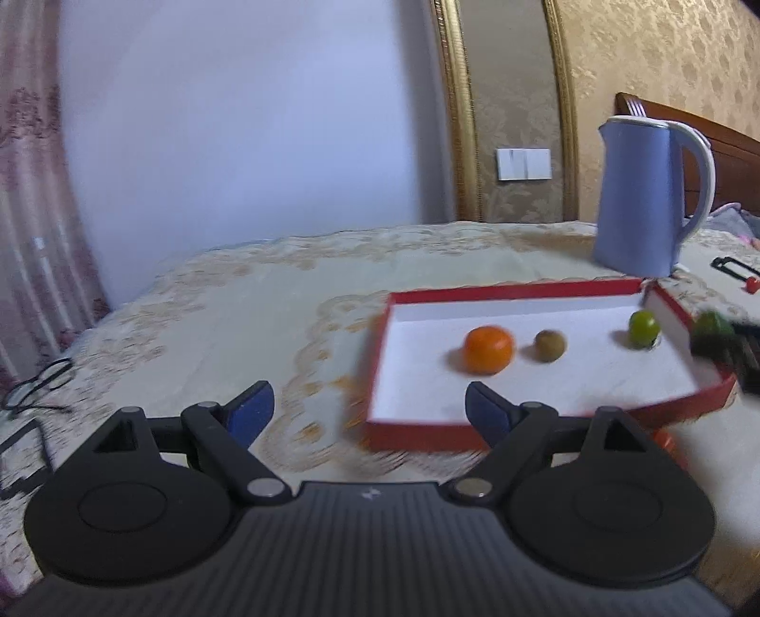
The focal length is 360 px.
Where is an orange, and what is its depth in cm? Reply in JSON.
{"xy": [489, 345], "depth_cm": 27.6}
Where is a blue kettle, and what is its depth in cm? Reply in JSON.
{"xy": [642, 232], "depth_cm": 38.4}
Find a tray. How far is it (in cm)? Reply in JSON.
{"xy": [415, 410], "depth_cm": 26.4}
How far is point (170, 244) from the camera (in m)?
0.983
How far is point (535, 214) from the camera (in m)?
0.937
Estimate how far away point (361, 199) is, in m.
0.982
